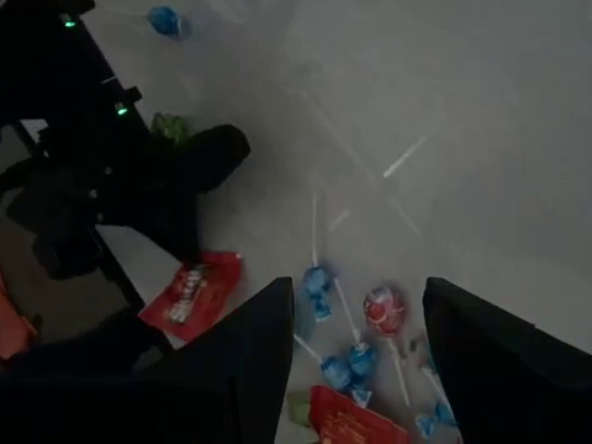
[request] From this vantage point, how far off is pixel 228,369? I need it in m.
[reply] 0.060 meters, roughly.
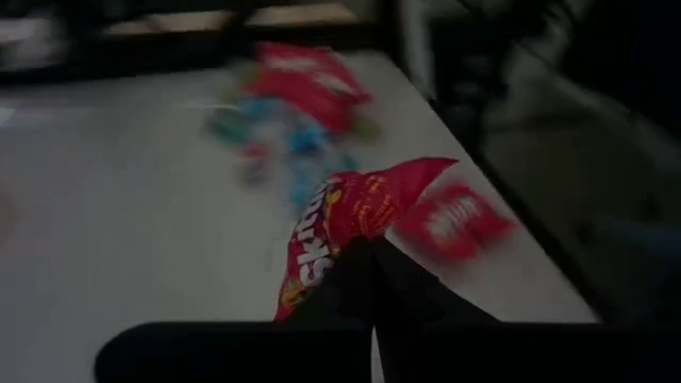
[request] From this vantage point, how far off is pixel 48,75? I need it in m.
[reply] 0.381 meters, roughly.
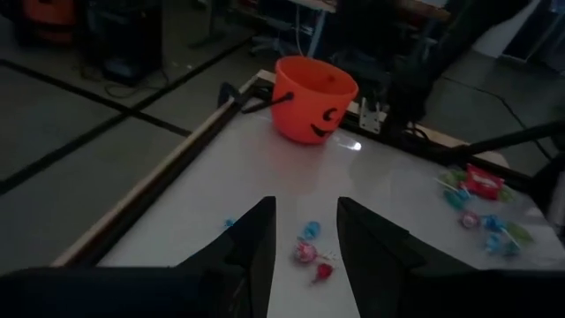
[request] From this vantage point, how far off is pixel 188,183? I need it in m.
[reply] 0.467 meters, roughly.
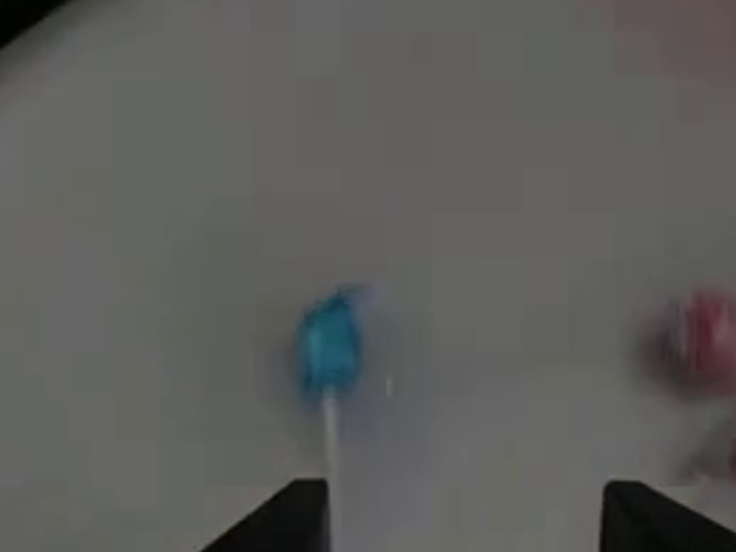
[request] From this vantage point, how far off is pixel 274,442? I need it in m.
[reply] 0.258 meters, roughly.
